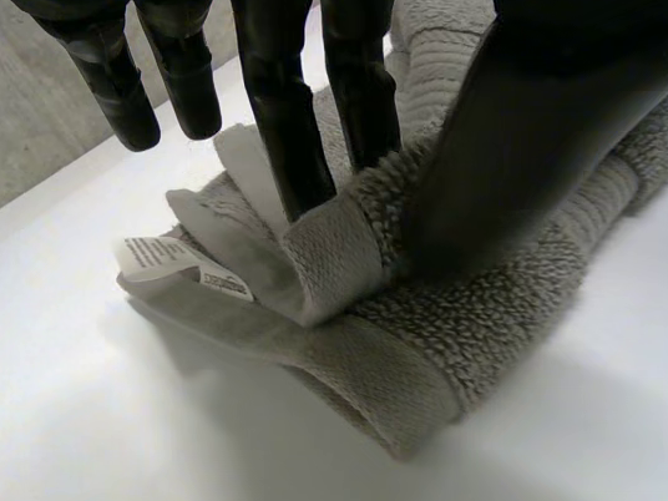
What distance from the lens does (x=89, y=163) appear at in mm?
555

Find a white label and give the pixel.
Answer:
(163,258)

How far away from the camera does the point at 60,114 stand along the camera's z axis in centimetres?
59.6

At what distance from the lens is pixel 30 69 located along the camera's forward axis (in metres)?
0.57

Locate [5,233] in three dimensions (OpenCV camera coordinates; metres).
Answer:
(-0.306, -0.015, 0.461)

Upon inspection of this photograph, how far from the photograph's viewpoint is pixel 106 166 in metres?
0.52

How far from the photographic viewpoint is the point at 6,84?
0.56 m

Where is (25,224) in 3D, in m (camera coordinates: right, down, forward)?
(-0.288, -0.024, 0.461)

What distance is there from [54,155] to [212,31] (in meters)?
0.27

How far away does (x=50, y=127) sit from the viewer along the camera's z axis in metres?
0.59

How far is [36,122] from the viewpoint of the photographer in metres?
0.58

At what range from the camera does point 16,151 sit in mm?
572
